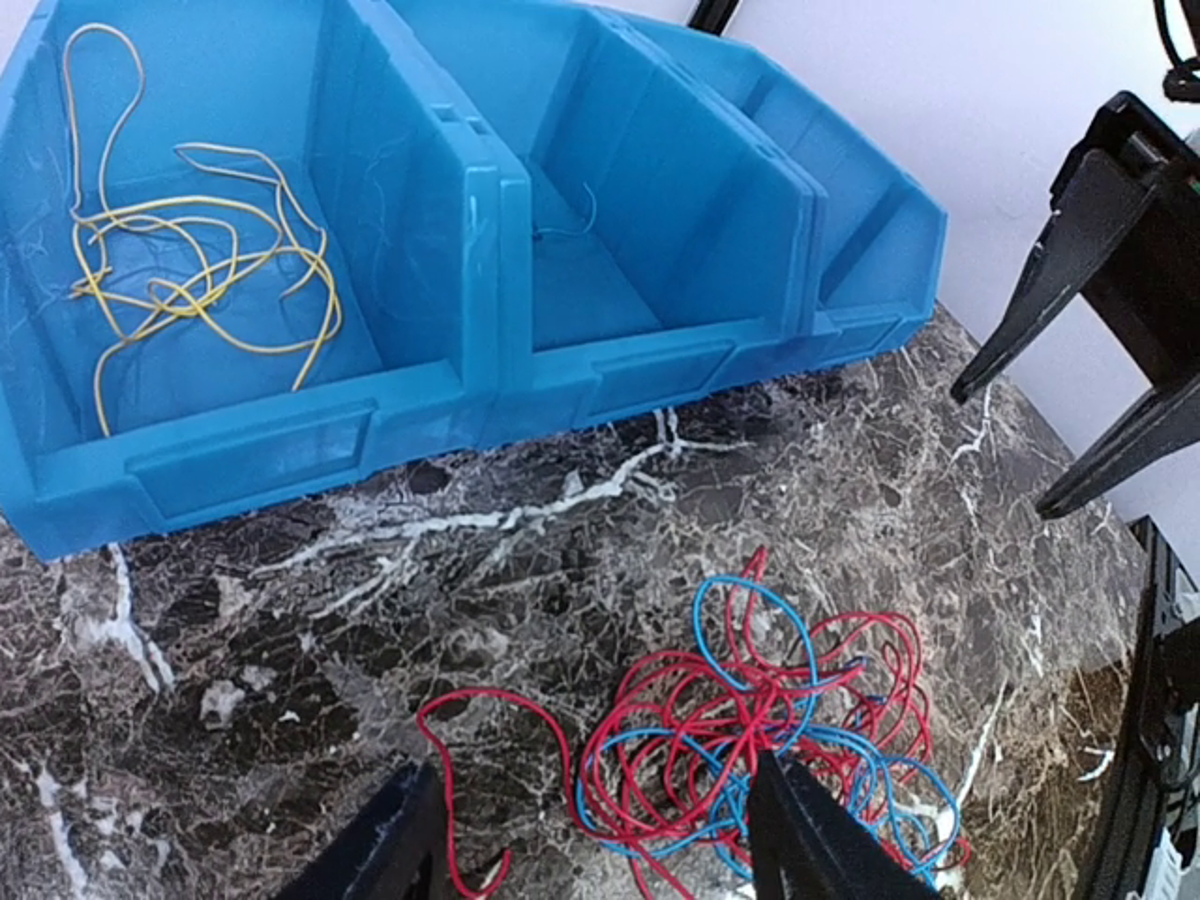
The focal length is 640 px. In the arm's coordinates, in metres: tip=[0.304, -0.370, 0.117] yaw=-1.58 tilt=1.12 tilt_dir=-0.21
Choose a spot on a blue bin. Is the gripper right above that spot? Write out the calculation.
Blue bin: at (593, 216)
Spot straight below the gripper: (473, 833)
Gap right in the image ≈ 0.037 m
Gap up in the image ≈ 0.314 m
Image right, in the arm's axes = (cos(yaw), sin(yaw)) = (cos(-1.58), sin(-1.58)) = (-0.009, -1.000)
Image up, in the arm's axes = (-sin(yaw), cos(yaw)) = (1.000, -0.009)
Move = gap right * image right + gap up * image up = 0.037 * (-0.009, -1.000) + 0.314 * (1.000, -0.009) = (0.314, -0.040) m
Target = tip + move = (0.304, -0.370) + (0.314, -0.040) = (0.618, -0.410) m
Length of the move = sqrt(0.314^2 + (-0.040)^2) = 0.317 m
Lined up (within 0.02 m)? 0.317 >= 0.02, so no
